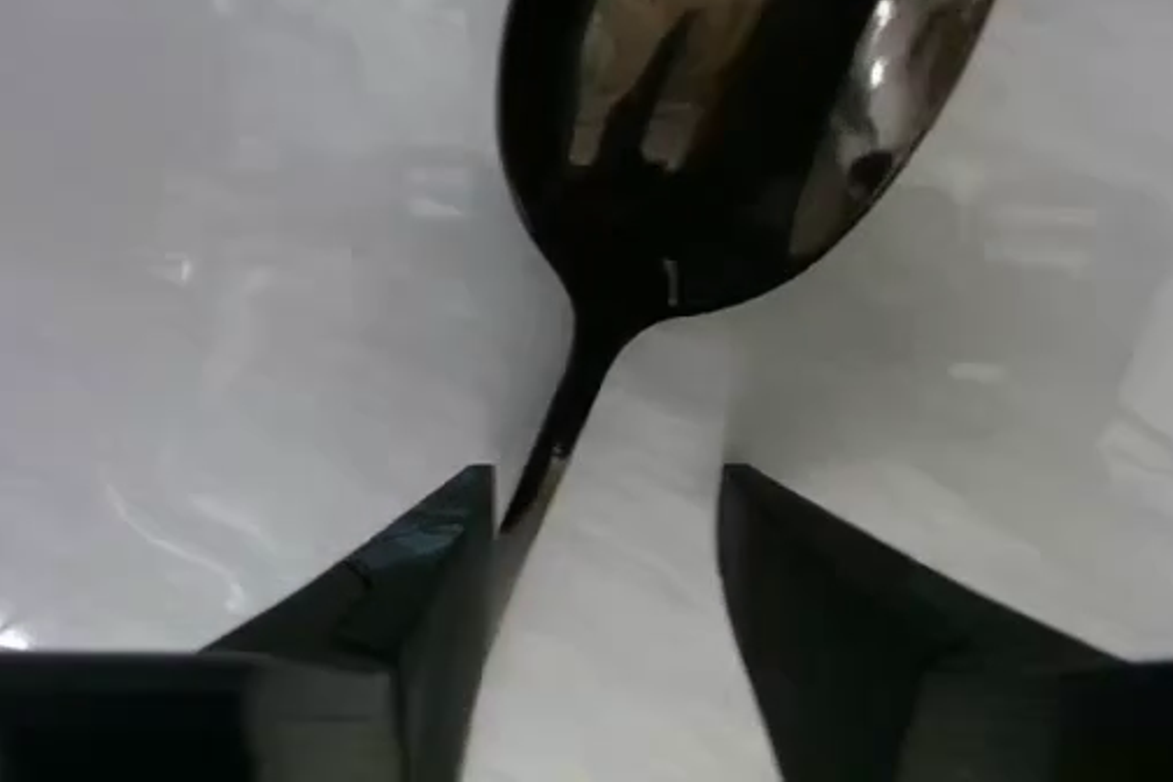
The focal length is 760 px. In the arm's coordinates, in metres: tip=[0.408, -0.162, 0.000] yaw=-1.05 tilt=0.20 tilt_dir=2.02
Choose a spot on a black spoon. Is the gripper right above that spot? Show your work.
Black spoon: pixel (669, 243)
Going straight down, the gripper lands at: (613, 501)
Offset right in the image ≈ 0.006 m
Offset up in the image ≈ 0.040 m
Image right, in the arm's axes = (cos(yaw), sin(yaw)) = (cos(-1.05), sin(-1.05)) = (0.498, -0.867)
Image up, in the arm's axes = (-sin(yaw), cos(yaw)) = (0.867, 0.498)
Move = offset right × image right + offset up × image up = 0.006 × (0.498, -0.867) + 0.040 × (0.867, 0.498) = (0.038, 0.015) m
New position = tip + move = (0.408, -0.162) + (0.038, 0.015) = (0.446, -0.147) m
Length of the move = √(0.038² + 0.015²) = 0.041 m
Lined up (within 0.02 m)? 0.041 ≥ 0.02, so no
